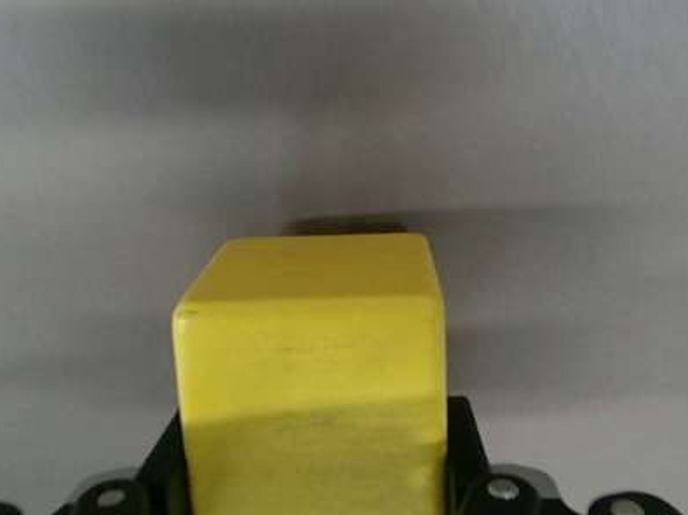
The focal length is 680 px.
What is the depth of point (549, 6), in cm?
16.1
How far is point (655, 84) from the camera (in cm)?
16.4
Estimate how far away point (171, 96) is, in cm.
17.2
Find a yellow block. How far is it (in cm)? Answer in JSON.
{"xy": [309, 336], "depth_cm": 11.9}
